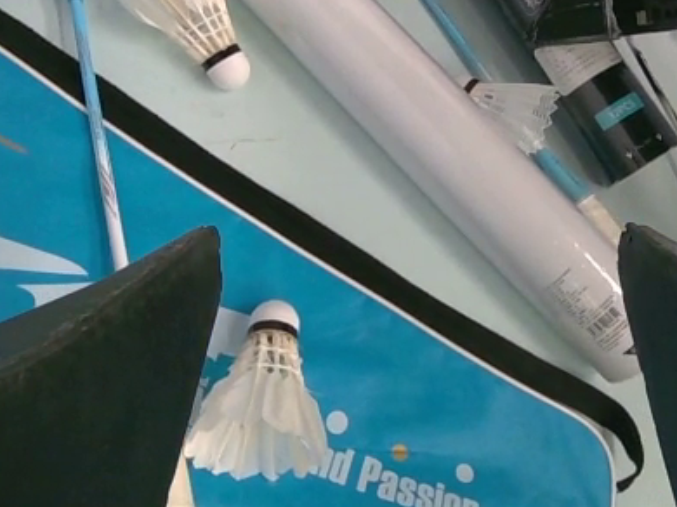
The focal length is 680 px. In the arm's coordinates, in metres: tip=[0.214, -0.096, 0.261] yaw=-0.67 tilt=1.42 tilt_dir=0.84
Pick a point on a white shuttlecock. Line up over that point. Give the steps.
White shuttlecock: pixel (257, 426)
Going straight down, the gripper lands at: (260, 401)
Gap right in the picture ≈ 0.001 m
Gap up in the picture ≈ -0.011 m
Picture right, in the arm's axes = (cos(yaw), sin(yaw)) = (cos(-0.67), sin(-0.67)) = (0.784, -0.621)
Picture up, in the arm's axes = (-sin(yaw), cos(yaw)) = (0.621, 0.784)
Move = gap right × picture right + gap up × picture up = 0.001 × (0.784, -0.621) + (-0.011) × (0.621, 0.784) = (-0.006, -0.009) m
New position = tip + move = (0.214, -0.096) + (-0.006, -0.009) = (0.208, -0.105) m
Distance to move = √((-0.006)² + (-0.009)²) = 0.011 m
Already lined up (within 0.02 m)? 0.011 < 0.02, so yes
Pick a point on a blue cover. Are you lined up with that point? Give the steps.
Blue cover: pixel (459, 469)
Going straight down, the gripper lands at: (260, 401)
Gap right in the picture ≈ 0.121 m
Gap up in the picture ≈ -0.020 m
Picture right, in the arm's axes = (cos(yaw), sin(yaw)) = (cos(-0.67), sin(-0.67)) = (0.784, -0.621)
Picture up, in the arm's axes = (-sin(yaw), cos(yaw)) = (0.621, 0.784)
Move = gap right × picture right + gap up × picture up = 0.121 × (0.784, -0.621) + (-0.020) × (0.621, 0.784) = (0.082, -0.091) m
New position = tip + move = (0.214, -0.096) + (0.082, -0.091) = (0.296, -0.187) m
Distance to move = √(0.082² + (-0.091)²) = 0.122 m
Lined up (within 0.02 m)? 0.122 ≥ 0.02, so no
